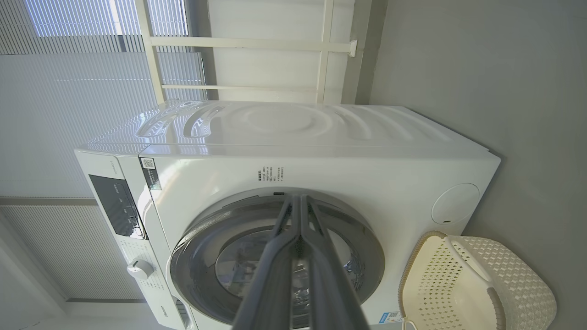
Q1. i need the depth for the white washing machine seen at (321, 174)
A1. The white washing machine seen at (321, 174) sits about 410 millimeters away.

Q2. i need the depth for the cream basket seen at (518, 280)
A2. The cream basket seen at (518, 280) sits about 312 millimeters away.

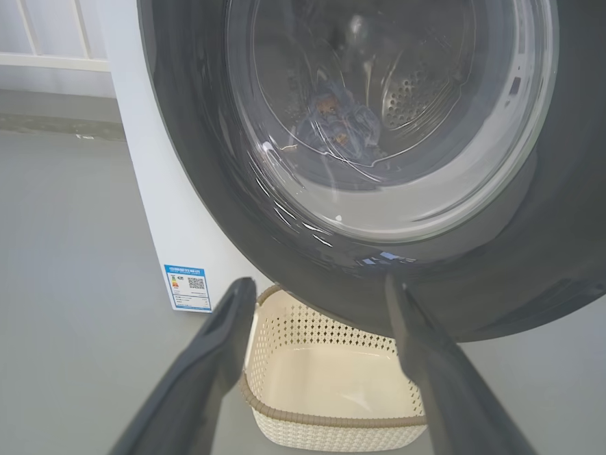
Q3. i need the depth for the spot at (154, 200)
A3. The spot at (154, 200) sits about 492 millimeters away.

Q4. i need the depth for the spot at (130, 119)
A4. The spot at (130, 119) sits about 426 millimeters away.

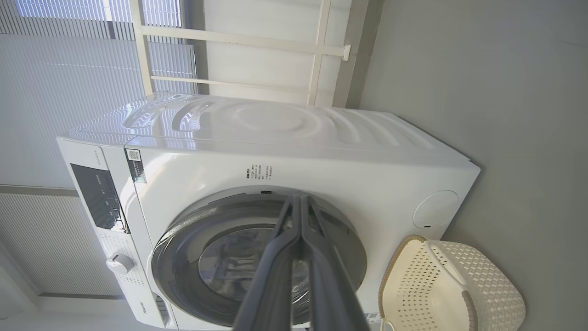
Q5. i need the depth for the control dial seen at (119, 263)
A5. The control dial seen at (119, 263) sits about 471 millimeters away.

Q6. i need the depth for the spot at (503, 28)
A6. The spot at (503, 28) sits about 415 millimeters away.

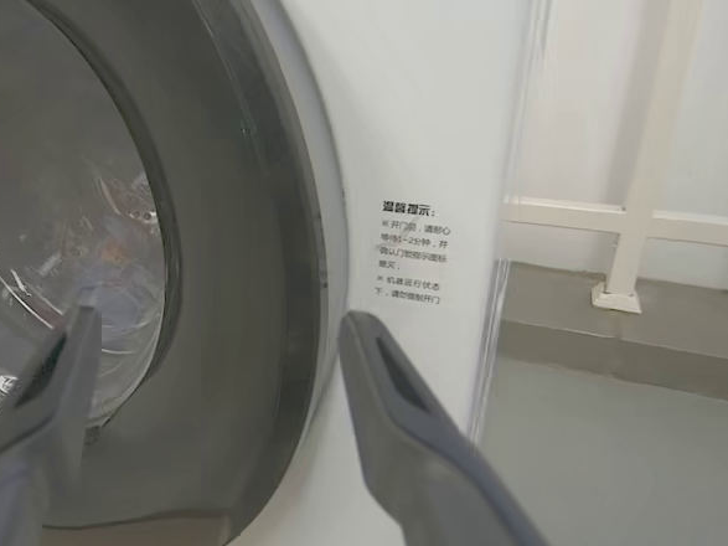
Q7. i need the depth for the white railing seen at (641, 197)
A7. The white railing seen at (641, 197) sits about 1062 millimeters away.

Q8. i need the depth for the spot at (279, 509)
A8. The spot at (279, 509) sits about 366 millimeters away.

